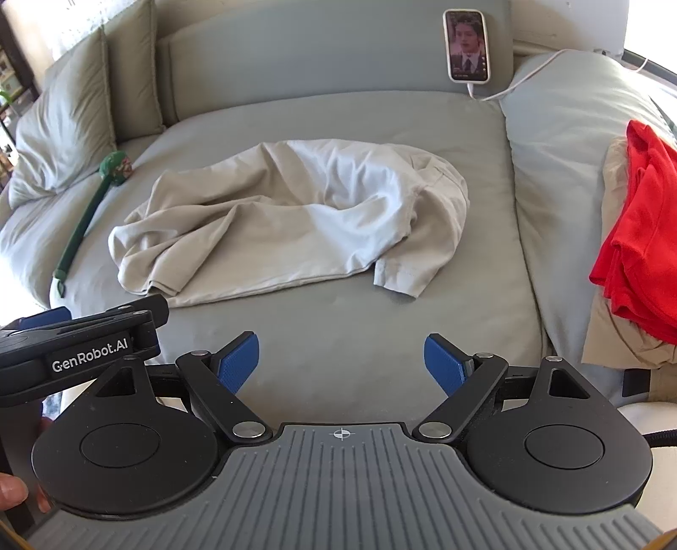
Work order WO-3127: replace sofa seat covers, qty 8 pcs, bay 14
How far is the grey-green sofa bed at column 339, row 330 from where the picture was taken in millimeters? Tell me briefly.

Roughly 273 millimetres from the viewpoint.

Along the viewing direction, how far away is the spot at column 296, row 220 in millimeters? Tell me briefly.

357 millimetres or so.

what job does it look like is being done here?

It looks like someone is handling or folding clothes using a hand-held gripper.

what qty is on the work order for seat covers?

8 pcs

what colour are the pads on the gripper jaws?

The pads are blue.

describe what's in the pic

A black and grey gripper faces a grey-green sofa with a rumpled light beige garment on it, cushions and a green stick-like item on the left, a phone plugged into a cable at the back, and red and tan cloth on the right.

